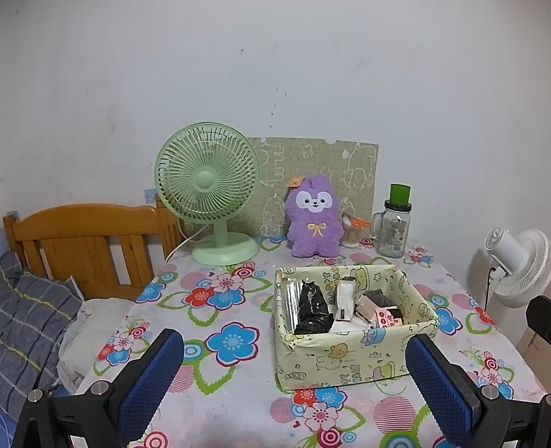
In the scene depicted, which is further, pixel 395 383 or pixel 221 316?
pixel 221 316

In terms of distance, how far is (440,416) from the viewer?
0.06 metres

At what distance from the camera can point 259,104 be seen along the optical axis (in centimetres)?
67.1

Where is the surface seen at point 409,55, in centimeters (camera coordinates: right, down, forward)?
(37.5, -51.1, 60.1)

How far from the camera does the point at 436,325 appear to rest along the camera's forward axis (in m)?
0.26

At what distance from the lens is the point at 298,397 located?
276 mm

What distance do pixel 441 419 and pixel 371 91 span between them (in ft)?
2.50

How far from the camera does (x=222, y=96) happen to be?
66.3cm

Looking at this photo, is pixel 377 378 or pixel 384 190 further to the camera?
pixel 384 190

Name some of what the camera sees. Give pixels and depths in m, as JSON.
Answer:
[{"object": "wooden headboard", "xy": [86, 247], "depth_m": 0.773}, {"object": "green lid", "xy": [399, 194], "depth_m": 0.603}, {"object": "green desk fan", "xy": [208, 186], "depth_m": 0.508}, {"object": "purple plush toy", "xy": [314, 217], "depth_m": 0.642}, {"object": "pale yellow patterned box", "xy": [351, 356], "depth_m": 0.264}, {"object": "black bag", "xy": [312, 310], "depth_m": 0.317}]

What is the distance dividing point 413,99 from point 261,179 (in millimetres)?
505

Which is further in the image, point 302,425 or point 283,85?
point 283,85

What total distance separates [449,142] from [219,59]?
717 millimetres

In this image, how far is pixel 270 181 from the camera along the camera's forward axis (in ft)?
2.42

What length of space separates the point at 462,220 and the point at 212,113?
33.62 inches

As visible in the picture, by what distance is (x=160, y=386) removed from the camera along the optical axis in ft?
0.26

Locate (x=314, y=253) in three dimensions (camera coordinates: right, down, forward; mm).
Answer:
(97, 71, 650)

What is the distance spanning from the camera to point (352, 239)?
0.70 metres
